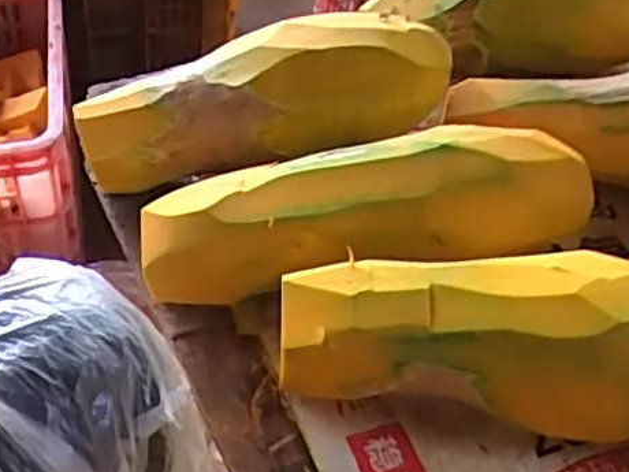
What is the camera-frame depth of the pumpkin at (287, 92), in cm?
59.2
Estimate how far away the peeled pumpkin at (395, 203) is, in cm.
54.1
